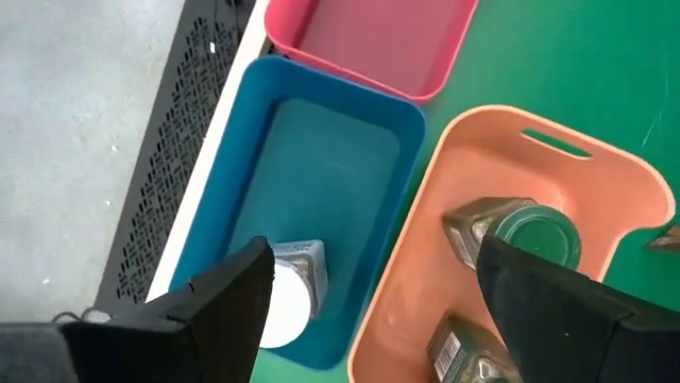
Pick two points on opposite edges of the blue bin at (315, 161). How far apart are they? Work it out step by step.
Real span ≈ 13.9 cm
Edge pixels: (207, 181), (387, 244)
Apparent span = √((387 - 207)² + (244 - 181)²) = 191 px
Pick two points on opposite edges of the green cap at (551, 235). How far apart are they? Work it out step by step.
Real span ≈ 4.0 cm
Edge pixels: (505, 216), (580, 247)
Apparent span = √((580 - 505)² + (247 - 216)²) = 81 px
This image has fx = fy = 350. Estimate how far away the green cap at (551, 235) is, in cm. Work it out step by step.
Depth = focal length · real span / apparent span = 350 · 4.0 / 81 = 17.3 cm
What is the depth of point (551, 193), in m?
0.276
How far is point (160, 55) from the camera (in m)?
1.154
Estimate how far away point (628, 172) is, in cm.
21.0
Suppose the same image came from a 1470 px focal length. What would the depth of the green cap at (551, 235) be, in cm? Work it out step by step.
Depth = focal length · real span / apparent span = 1470 · 4.0 / 81 = 72.6 cm
